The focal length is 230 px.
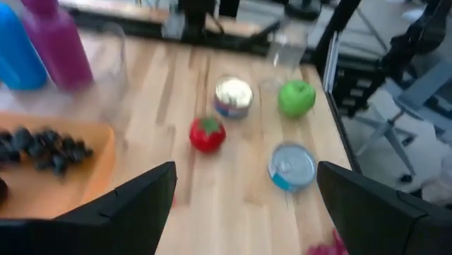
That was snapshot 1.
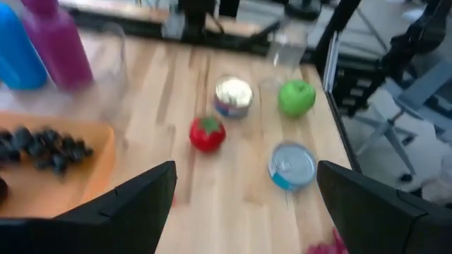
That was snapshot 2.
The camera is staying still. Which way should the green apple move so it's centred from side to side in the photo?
Left.
